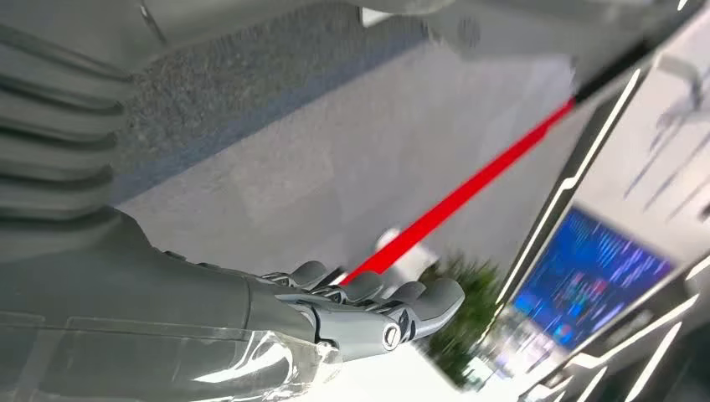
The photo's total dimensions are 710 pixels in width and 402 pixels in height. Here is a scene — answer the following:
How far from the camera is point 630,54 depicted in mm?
863

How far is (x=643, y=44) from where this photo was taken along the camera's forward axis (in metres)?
0.860
